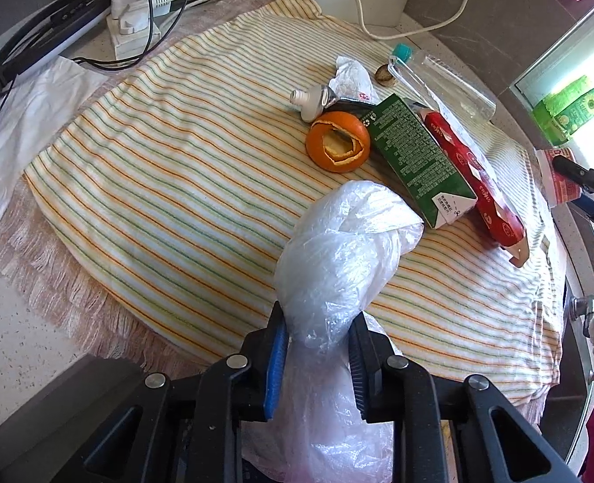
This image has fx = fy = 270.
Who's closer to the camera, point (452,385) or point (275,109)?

Point (452,385).

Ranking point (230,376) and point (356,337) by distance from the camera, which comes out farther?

Point (356,337).

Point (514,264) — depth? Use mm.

175mm.

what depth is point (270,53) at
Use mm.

250mm.

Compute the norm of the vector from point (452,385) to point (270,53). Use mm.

325mm.

